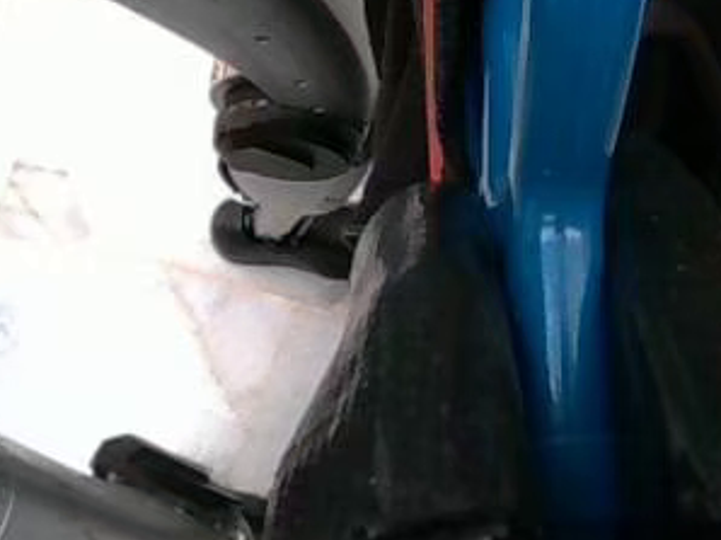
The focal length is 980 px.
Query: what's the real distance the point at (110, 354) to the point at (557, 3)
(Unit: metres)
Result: roughly 0.85 m
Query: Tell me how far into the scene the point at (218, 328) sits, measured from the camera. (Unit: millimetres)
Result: roughly 868 mm
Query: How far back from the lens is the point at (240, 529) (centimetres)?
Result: roughly 52 cm
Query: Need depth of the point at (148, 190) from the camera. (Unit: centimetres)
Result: roughly 92 cm
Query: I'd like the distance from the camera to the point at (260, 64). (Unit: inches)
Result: roughly 16 in
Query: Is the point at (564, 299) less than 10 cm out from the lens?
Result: yes
